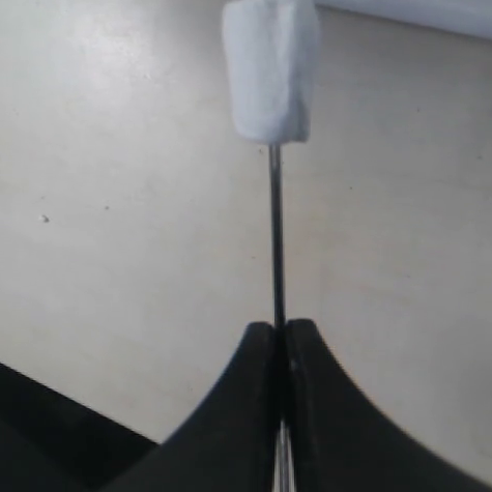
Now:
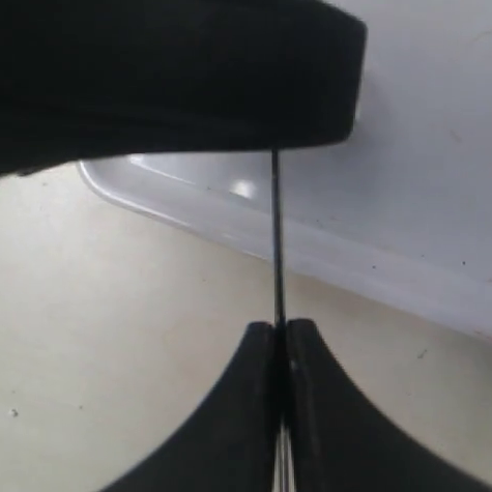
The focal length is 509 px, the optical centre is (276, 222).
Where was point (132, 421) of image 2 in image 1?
[158, 218]
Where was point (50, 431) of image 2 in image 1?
[79, 235]
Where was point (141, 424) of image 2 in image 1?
[167, 220]
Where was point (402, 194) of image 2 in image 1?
out of view
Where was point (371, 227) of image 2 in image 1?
out of view
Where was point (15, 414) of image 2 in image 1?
[45, 220]
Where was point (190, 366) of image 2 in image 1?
[214, 151]
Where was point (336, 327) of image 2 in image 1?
[386, 82]
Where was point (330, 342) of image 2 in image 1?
[379, 102]
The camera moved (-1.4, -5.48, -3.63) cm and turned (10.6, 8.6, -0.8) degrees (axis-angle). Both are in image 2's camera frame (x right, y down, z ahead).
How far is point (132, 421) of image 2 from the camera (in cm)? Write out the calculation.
In image 1: (158, 218)
Lens distortion: small
Without the rotation = (158, 218) rotated by (-10.6, -8.6, 0.8) degrees = (70, 313)
Shift in y = 313 - 421 = -108 px
Pixels from centre = 313 - 222 = 91 px
Depth = (focal length × move down - pixels from centre × move ahead) / shift = (509 × (-5.48) - 91 × (-3.63)) / (-108) = (-2789.32 - (-330.33)) / (-108) = -2458.99 / (-108) = 22.8 cm
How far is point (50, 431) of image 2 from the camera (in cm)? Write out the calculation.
In image 1: (79, 235)
Lens distortion: small
Without the rotation = (79, 235) rotated by (-10.6, -8.6, 0.8) degrees = (-22, 332)
Shift in y = 332 - 431 = -99 px
Pixels from centre = 332 - 222 = 110 px
Depth = (focal length × move down - pixels from centre × move ahead) / shift = (509 × (-5.48) - 110 × (-3.63)) / (-99) = (-2789.32 - (-399.3)) / (-99) = -2390.02 / (-99) = 24.1 cm
